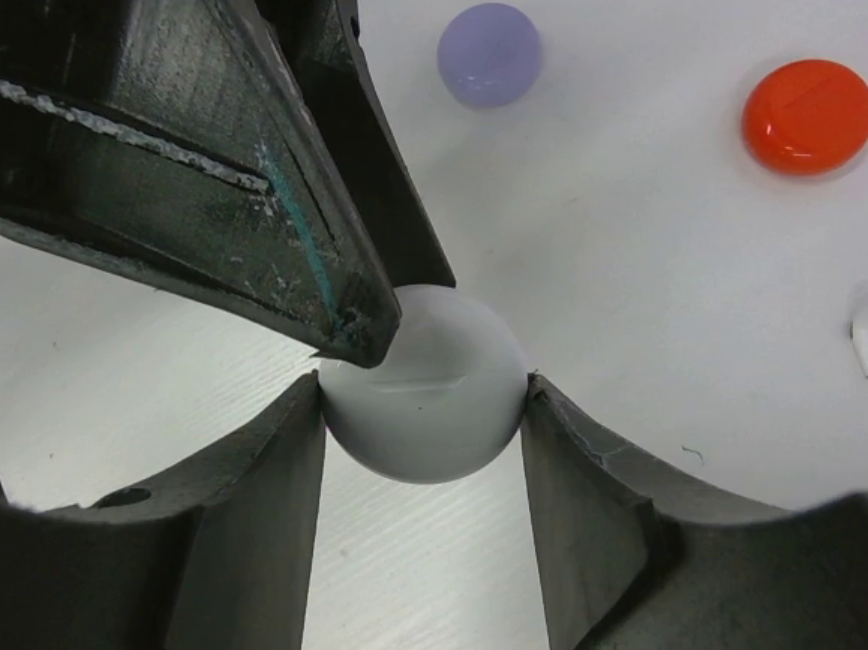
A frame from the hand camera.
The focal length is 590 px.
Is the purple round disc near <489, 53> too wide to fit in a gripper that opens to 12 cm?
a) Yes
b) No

b

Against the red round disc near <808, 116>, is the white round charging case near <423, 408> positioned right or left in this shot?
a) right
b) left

b

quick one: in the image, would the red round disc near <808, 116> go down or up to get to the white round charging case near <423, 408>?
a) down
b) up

a

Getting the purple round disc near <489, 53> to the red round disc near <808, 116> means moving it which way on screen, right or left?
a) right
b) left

a

